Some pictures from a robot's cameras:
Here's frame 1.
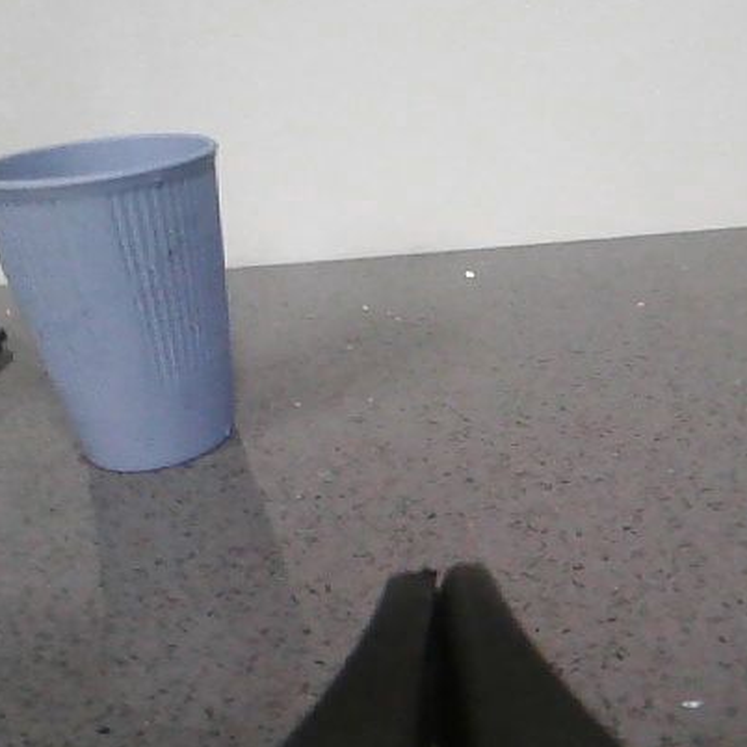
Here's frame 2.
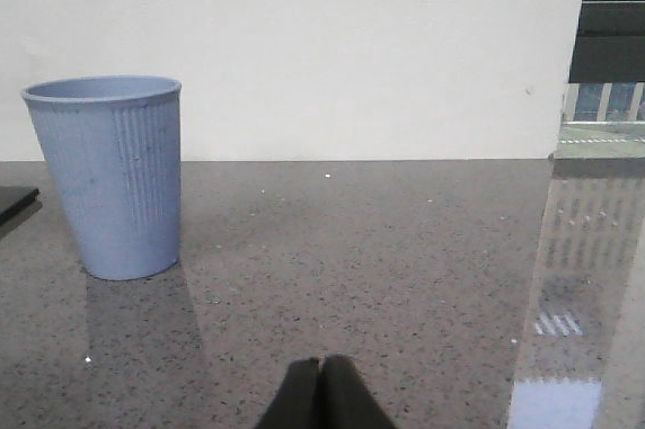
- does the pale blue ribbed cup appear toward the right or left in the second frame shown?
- Left.
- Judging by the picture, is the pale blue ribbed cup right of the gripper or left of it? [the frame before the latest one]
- Left.
